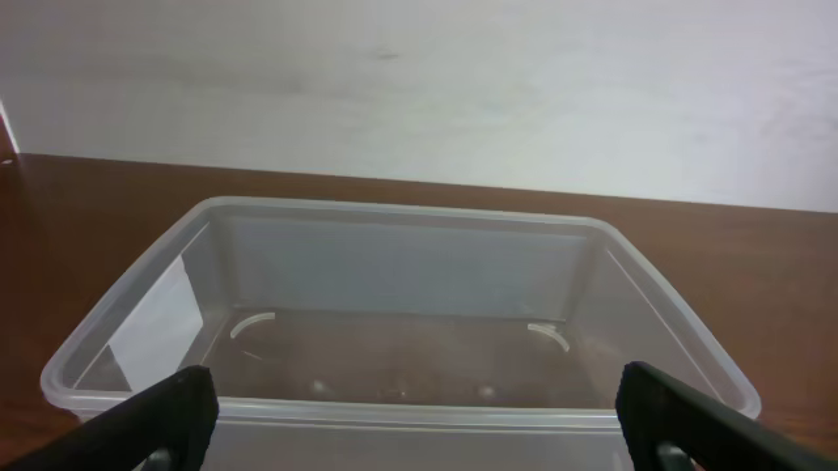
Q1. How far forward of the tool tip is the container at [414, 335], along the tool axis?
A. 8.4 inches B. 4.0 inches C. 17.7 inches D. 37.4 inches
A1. A

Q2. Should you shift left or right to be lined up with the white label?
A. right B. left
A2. B

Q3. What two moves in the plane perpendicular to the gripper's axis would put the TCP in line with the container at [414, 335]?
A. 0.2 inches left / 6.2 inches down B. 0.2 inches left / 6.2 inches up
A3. A

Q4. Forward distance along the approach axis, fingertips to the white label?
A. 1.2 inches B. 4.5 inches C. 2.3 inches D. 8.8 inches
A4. B

